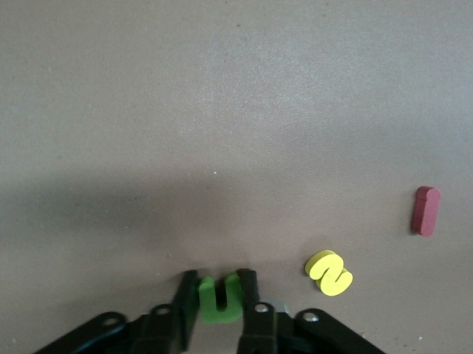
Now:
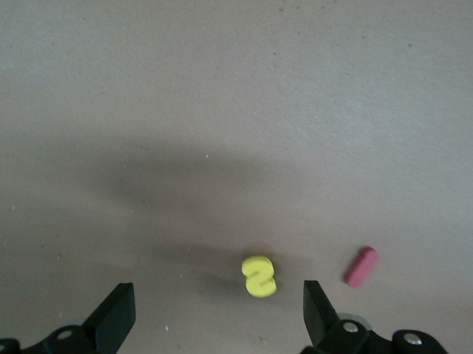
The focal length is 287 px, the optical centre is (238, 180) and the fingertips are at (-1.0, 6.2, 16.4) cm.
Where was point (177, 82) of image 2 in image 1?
[143, 106]
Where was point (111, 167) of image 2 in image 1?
[111, 236]
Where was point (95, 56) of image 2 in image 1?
[29, 117]
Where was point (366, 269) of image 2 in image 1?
[432, 210]
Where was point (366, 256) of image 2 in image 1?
[426, 197]
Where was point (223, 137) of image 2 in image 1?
[224, 144]
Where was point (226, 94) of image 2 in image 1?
[204, 95]
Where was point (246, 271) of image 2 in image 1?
[315, 274]
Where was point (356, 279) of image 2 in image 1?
[426, 226]
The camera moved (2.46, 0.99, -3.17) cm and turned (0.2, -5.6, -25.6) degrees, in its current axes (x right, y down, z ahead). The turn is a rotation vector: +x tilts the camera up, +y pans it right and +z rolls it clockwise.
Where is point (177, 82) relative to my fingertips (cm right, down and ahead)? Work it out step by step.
In image 1: (143, 106)
Lens distortion: small
Corrected for the turn = (143, 106) rotated by (-0.2, 5.6, 25.6) degrees = (212, 82)
Disparity in x = 212 - 177 = 35 px
Pixels from centre = 212 - 238 = -26 px
Depth = (focal length * move right - pixels from centre * move ahead) / disparity = (287 * 2.46 - (-26) * (-3.17)) / 35 = (706.02 - 82.42) / 35 = 623.6 / 35 = 17.8 cm
Right of the camera = (x - centre x) * depth / focal length = (177 - 238) * 17.8 / 287 = -3.8 cm
Down from the camera = (y - centre y) * depth / focal length = (82 - 180) * 17.8 / 287 = -6.1 cm
Offset = (right, down, depth) - fingertips = (-3.8, -6.1, 17.8) - (-1.0, 6.2, 16.4) = (-2.8, -12.3, 1.4) cm
Between the fingers? no
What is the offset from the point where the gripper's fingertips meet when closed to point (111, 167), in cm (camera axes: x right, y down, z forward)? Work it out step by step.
In image 1: (111, 236)
Lens distortion: small
Corrected for the turn = (111, 236) rotated by (-0.2, 5.6, 25.6) degrees = (131, 183)
Disparity in x = 131 - 111 = 20 px
Pixels from centre = 131 - 238 = -107 px
Depth = (focal length * move right - pixels from centre * move ahead) / disparity = (287 * 2.46 - (-107) * (-3.17)) / 20 = (706.02 - 339.19) / 20 = 366.83 / 20 = 18.3 cm
Right of the camera = (x - centre x) * depth / focal length = (111 - 238) * 18.3 / 287 = -8.1 cm
Down from the camera = (y - centre y) * depth / focal length = (167 - 180) * 18.3 / 287 = -0.8 cm
Offset = (right, down, depth) - fingertips = (-8.1, -0.8, 18.3) - (-1.0, 6.2, 16.4) = (-7.1, -7.0, 1.9) cm
Between the fingers? no
